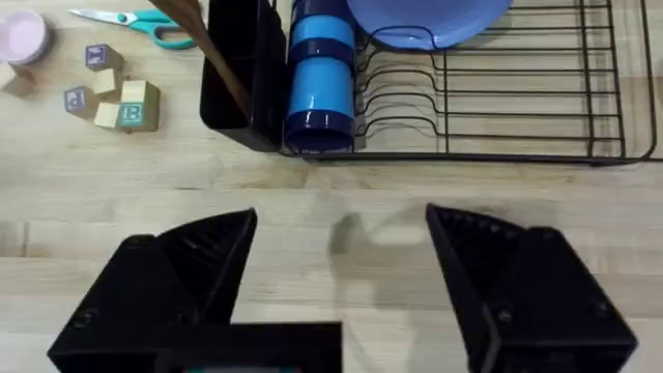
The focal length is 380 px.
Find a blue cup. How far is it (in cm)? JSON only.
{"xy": [321, 112], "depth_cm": 37.6}
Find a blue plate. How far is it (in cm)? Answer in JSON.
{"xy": [454, 19], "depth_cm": 43.3}
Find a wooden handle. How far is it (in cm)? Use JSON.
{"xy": [192, 20], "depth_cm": 33.2}
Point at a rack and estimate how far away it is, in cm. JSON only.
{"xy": [535, 94], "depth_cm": 45.2}
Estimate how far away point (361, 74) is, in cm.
48.0
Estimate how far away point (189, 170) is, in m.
0.481
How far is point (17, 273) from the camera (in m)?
0.481
